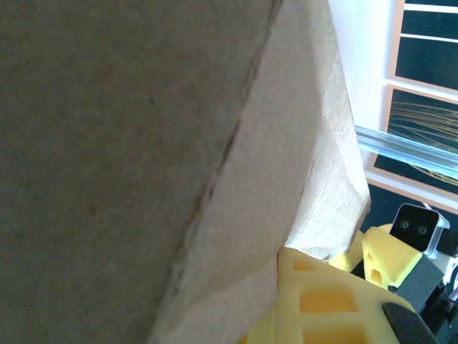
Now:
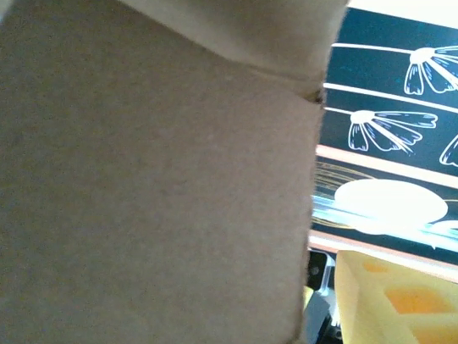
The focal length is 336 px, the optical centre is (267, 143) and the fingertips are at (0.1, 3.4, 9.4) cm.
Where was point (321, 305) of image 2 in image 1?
[431, 270]
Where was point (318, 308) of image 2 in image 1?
[428, 273]
